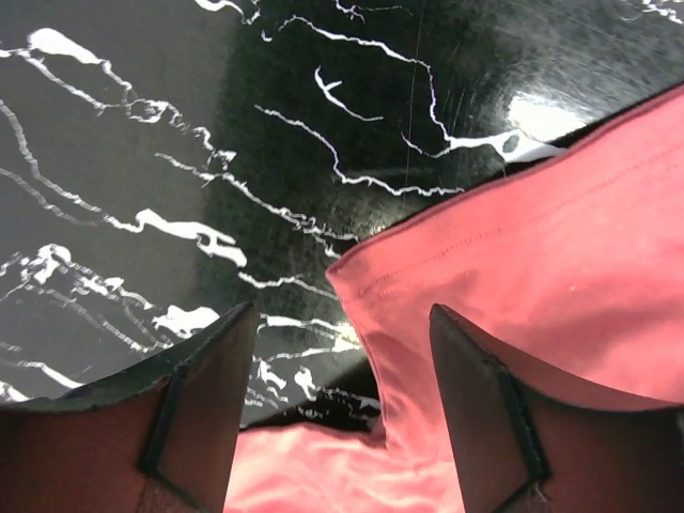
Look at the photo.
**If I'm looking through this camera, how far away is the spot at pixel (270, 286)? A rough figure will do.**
The depth is 0.19 metres.

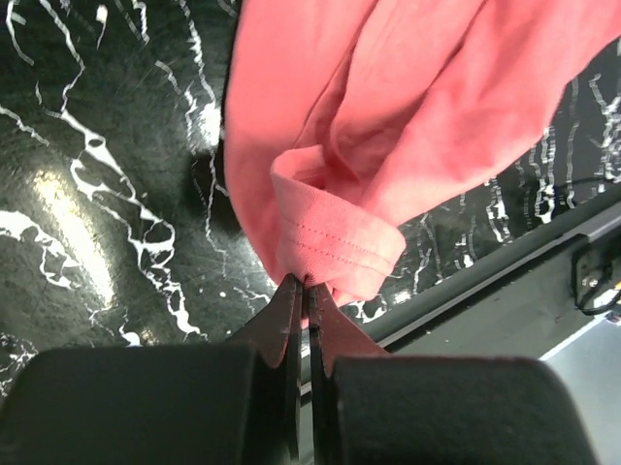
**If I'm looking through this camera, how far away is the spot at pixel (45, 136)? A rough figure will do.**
The depth is 0.20 metres.

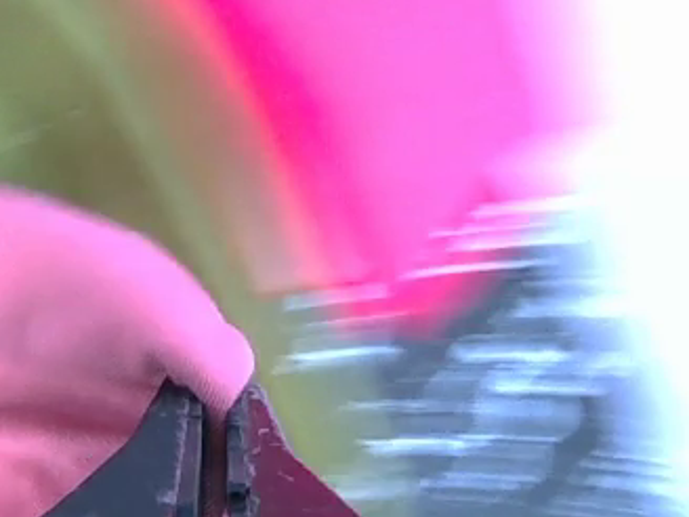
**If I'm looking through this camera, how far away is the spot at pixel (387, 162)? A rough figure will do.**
The depth is 0.36 metres.

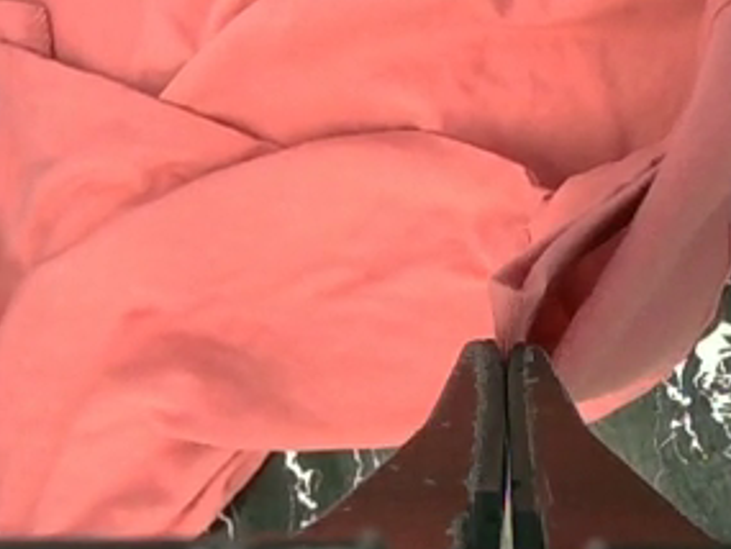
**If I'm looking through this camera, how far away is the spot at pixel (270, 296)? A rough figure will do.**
The depth is 0.47 metres.

